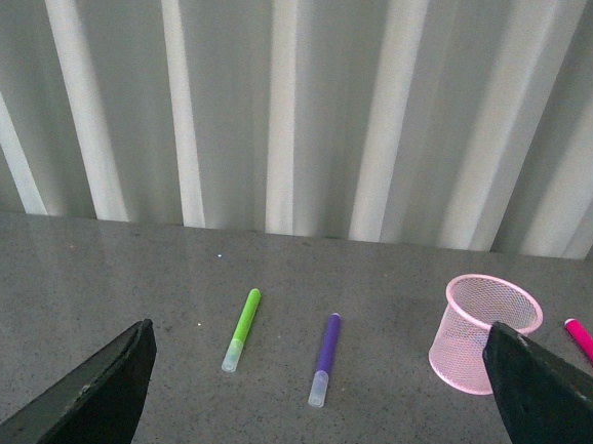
Tell me the sideways distance I'd have to cover to line up with the green marker @ [230, 363]. Use metres. Round it.
=> left 0.06 meters
Vertically, in the tool's frame, how far is it from the tool tip's line to the green marker @ [230, 363]? Use metres. Round it.
=> down 0.26 meters
Looking down the gripper's axis, how far ahead of the tips is the green marker @ [230, 363]? Use metres. Round it.
=> 0.24 meters
